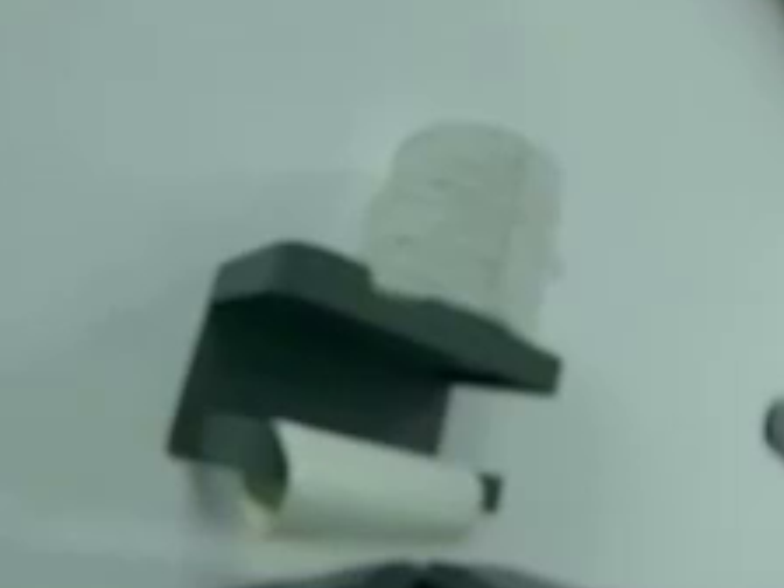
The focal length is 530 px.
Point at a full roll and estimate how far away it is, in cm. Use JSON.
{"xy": [467, 218], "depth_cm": 24.9}
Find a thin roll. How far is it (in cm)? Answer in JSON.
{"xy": [369, 498], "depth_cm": 21.6}
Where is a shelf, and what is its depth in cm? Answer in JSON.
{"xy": [334, 358], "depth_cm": 29.3}
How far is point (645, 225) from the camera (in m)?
0.510
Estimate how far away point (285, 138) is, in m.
0.288
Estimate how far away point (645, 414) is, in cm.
49.4
